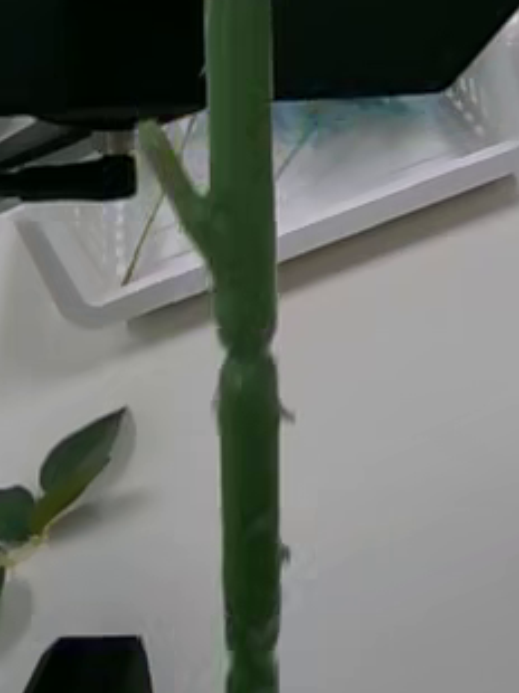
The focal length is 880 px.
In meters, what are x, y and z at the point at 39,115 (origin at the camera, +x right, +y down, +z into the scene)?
(-0.030, -0.032, 0.121)

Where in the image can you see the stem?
[244, 401]

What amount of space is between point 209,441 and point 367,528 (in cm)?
12.4

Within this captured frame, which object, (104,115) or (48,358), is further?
(48,358)

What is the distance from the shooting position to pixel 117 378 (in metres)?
0.612

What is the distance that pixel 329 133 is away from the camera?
739 millimetres

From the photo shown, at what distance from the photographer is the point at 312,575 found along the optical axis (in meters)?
0.447

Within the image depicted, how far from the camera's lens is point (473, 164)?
0.580m

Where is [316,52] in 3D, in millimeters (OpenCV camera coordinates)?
(9, -45, 129)

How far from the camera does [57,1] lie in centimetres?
11.4

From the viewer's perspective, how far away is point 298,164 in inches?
28.42

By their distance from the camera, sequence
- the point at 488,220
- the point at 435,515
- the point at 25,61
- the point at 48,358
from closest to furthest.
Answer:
1. the point at 25,61
2. the point at 435,515
3. the point at 488,220
4. the point at 48,358

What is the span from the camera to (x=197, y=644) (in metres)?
0.442

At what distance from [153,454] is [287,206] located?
0.234m

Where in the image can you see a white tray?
[321,179]

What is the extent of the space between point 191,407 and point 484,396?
184mm

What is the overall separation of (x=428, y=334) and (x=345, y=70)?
416mm

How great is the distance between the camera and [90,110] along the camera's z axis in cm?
12.2
